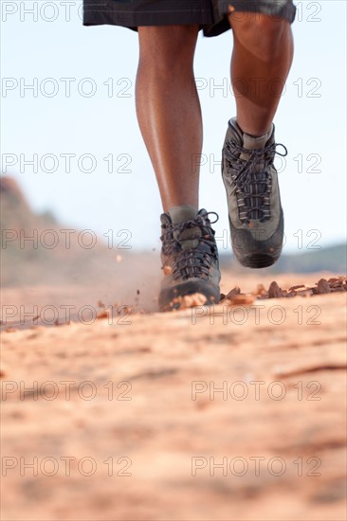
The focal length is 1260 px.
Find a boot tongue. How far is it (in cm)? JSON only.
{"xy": [186, 233], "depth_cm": 205.4}
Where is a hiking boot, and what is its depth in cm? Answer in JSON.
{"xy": [252, 197], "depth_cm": 220.5}
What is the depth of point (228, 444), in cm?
138.8
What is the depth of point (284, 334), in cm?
160.9
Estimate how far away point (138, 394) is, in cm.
148.3
